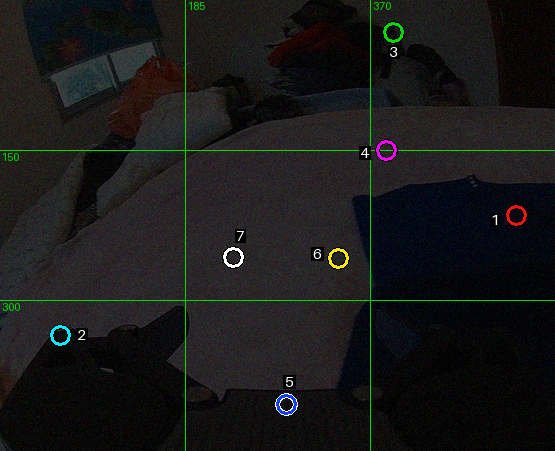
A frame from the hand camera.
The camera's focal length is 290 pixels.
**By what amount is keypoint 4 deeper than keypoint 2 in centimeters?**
That's about 38.5 centimetres.

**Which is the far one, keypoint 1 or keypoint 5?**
Keypoint 1 is farther.

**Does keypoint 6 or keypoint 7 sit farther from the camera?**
Keypoint 7 is the farther one.

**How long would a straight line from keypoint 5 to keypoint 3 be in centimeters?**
The distance is about 239.6 centimetres.

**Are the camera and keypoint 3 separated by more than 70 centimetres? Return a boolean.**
True

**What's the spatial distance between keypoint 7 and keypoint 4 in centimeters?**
The distance is about 31.8 centimetres.

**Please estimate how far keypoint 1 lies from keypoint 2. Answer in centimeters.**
Just about 38.2 centimetres.

